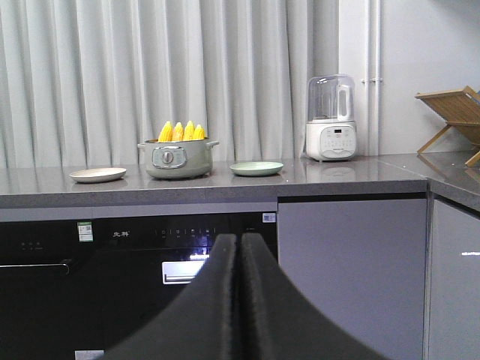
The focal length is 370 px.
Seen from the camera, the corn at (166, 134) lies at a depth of 55.4 in.
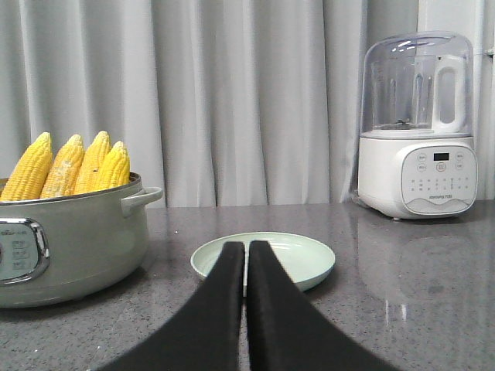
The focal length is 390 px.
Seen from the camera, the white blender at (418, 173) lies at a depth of 28.5 in.
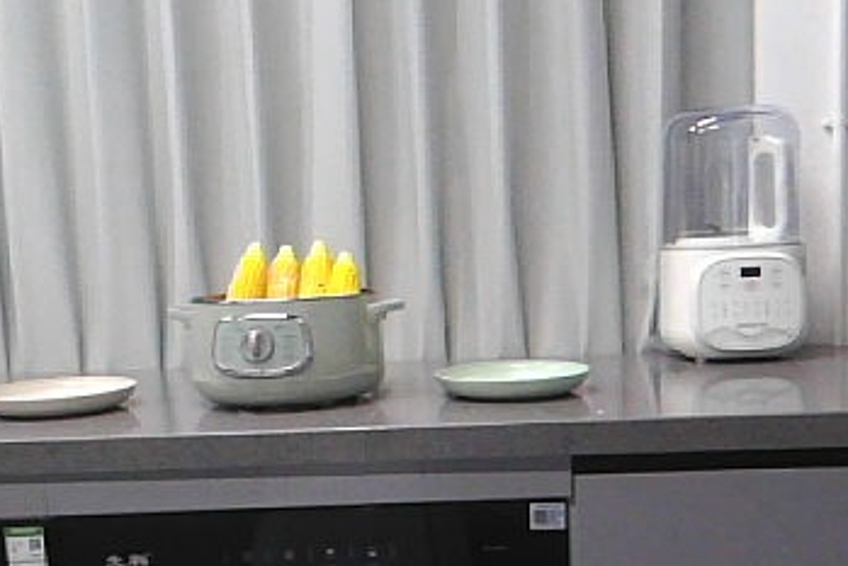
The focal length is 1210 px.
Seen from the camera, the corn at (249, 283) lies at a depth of 62.0 in.
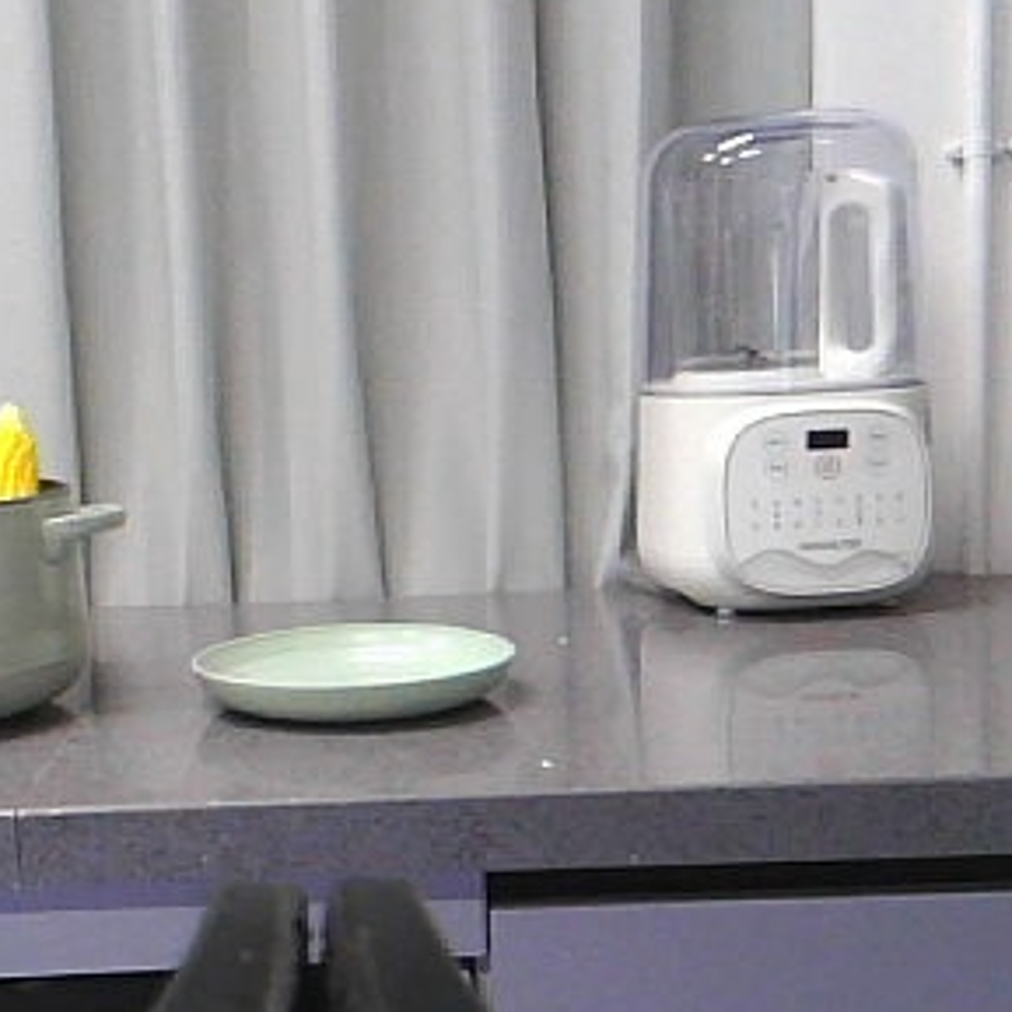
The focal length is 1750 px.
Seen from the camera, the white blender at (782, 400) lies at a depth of 49.1 in.
